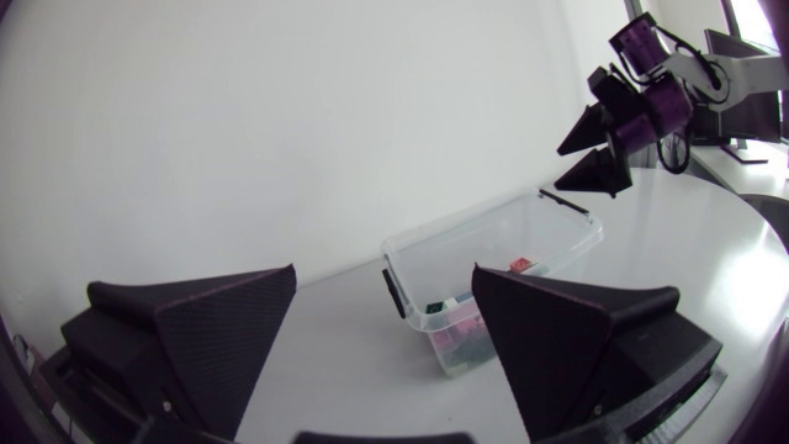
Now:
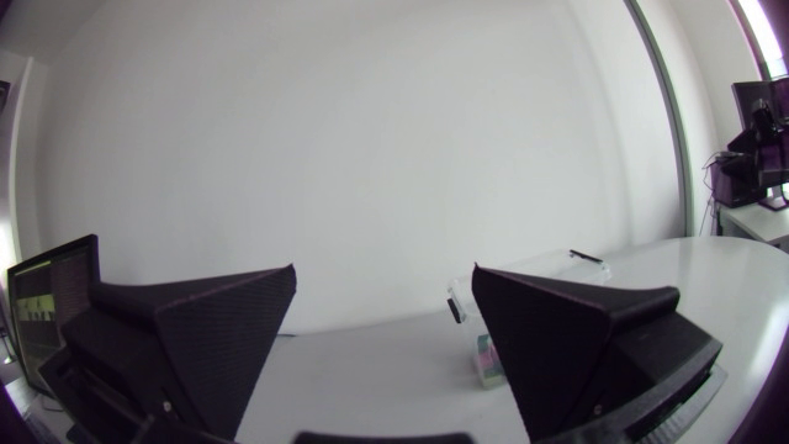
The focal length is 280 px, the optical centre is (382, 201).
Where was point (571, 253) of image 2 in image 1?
[541, 193]
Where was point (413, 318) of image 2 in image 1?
[346, 272]
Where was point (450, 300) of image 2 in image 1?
[385, 270]
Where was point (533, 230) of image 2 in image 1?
[478, 152]
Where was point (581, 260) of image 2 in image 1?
[555, 205]
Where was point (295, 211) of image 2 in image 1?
[182, 169]
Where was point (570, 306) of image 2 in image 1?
on the gripper
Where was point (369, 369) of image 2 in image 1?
[305, 355]
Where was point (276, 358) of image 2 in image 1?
hidden
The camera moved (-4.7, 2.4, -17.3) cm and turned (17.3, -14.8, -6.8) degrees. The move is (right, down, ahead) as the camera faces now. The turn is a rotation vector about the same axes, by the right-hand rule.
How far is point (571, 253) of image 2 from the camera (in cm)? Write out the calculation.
Match in image 1: (541, 193)
Lens distortion: too large to triangulate
Depth by eye: about 48.4 cm
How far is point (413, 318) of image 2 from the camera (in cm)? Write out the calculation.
Match in image 1: (346, 272)
Lens distortion: too large to triangulate
Depth by eye: about 77.4 cm
